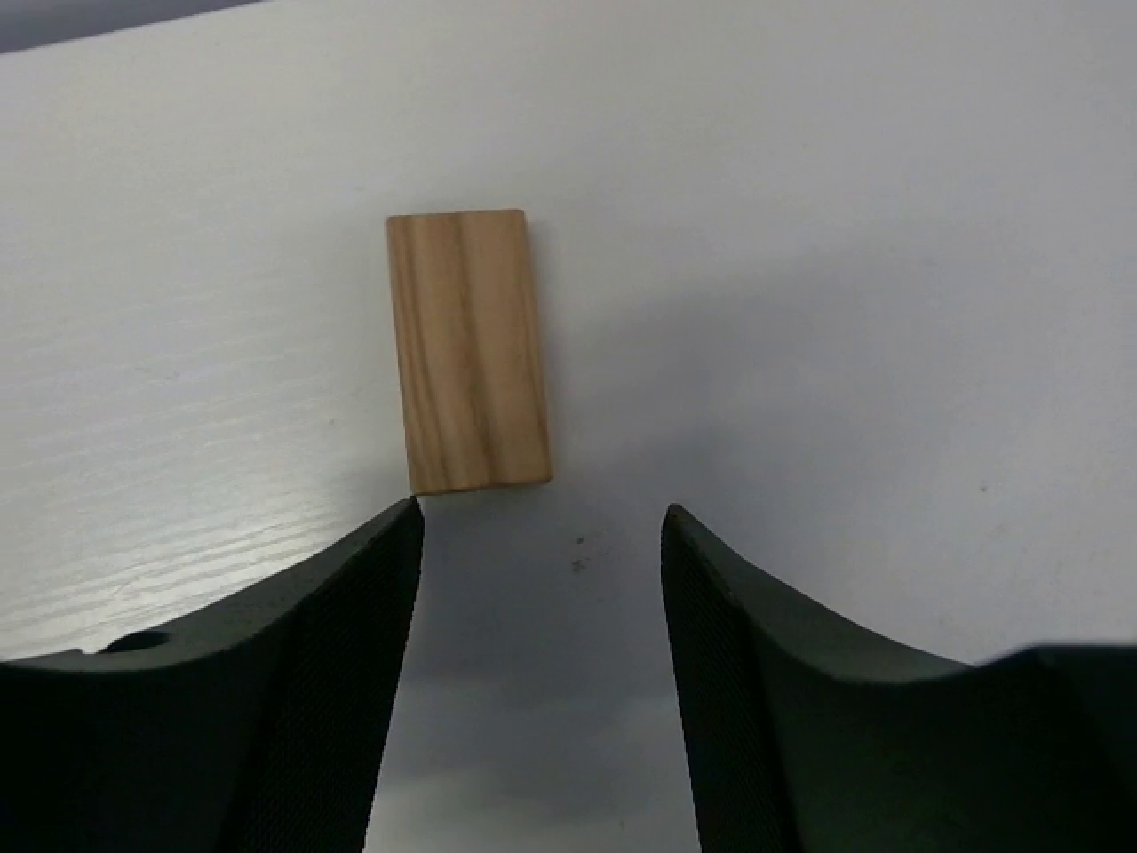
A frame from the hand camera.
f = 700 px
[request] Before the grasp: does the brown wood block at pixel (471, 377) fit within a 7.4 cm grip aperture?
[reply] yes
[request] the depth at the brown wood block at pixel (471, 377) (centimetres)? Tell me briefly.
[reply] 15.0 cm from the camera.
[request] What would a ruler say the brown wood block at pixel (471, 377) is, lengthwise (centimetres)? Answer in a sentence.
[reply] I make the brown wood block at pixel (471, 377) about 6.0 cm.
